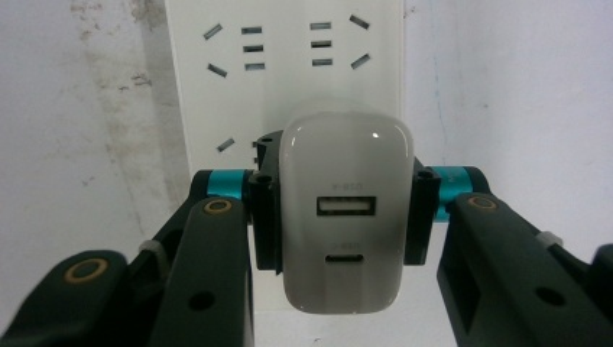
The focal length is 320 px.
How much distance separates the camera from the white USB charger? Answer: 84 mm
is the white USB charger over 60 mm wide
Yes or no? Answer: No
